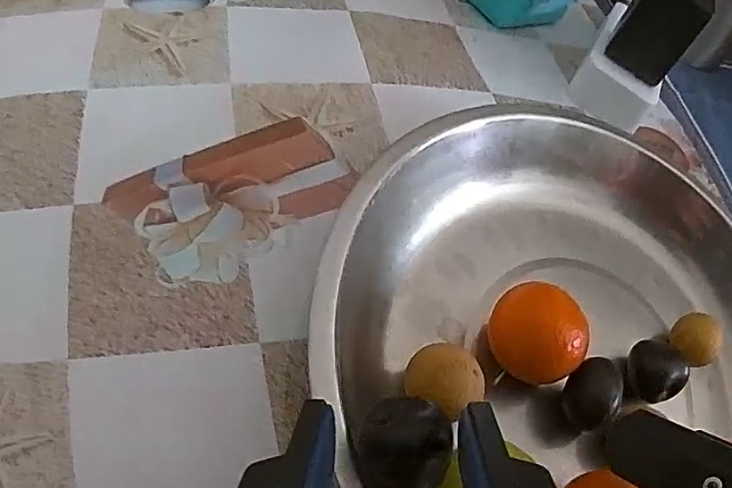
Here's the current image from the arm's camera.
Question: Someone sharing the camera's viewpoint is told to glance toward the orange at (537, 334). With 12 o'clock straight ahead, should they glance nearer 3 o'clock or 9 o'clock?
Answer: 3 o'clock.

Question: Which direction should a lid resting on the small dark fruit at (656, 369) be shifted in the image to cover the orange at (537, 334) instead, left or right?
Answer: Left.

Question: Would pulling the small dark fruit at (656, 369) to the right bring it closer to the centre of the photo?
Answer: No.

